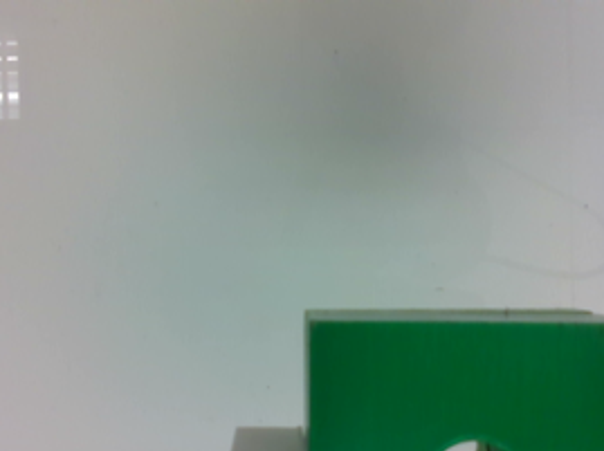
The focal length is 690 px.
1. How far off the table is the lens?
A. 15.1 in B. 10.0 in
B
